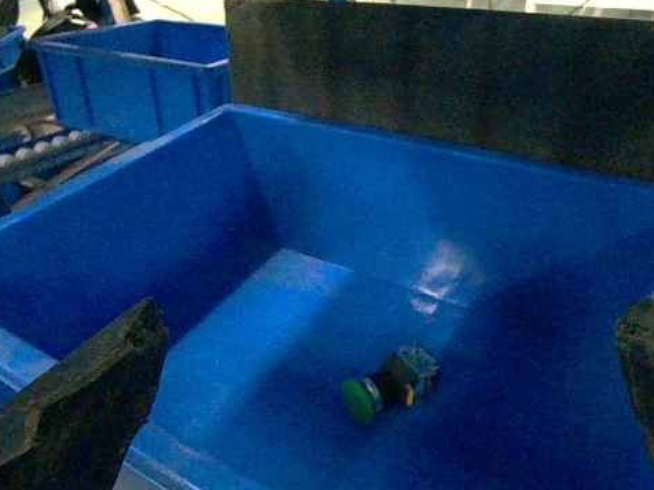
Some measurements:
Question: In the direction the gripper is pointing, how far off is the green button?
[a] 22.9 centimetres
[b] 12.1 centimetres
Answer: [a] 22.9 centimetres

Question: In the wrist-mounted camera's picture, how far above or below the tool's aim does the green button appear?
[a] down 27.2 centimetres
[b] up 27.2 centimetres
Answer: [a] down 27.2 centimetres

